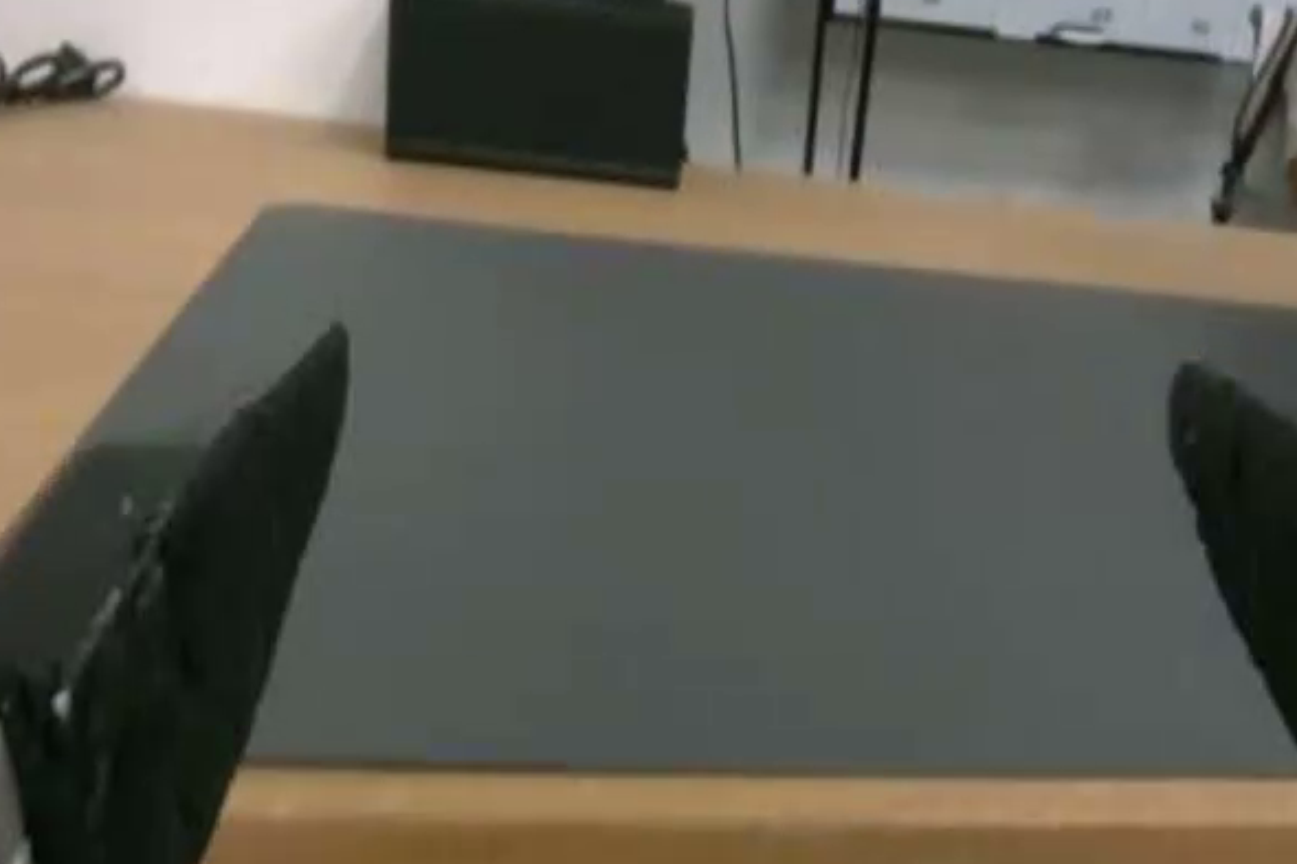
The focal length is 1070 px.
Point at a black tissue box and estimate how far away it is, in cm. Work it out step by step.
Location: (515, 75)
Edge pixels: (390, 58), (685, 89)
Size in pixels = √((685 - 390)² + (89 - 58)²) = 297 px
True size ≈ 19.9 cm
Depth = focal length × true size / size in pixels = 1070 × 19.9 / 297 = 71.7 cm
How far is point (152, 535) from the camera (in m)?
0.09
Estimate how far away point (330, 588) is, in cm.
28.0
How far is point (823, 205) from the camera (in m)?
0.80
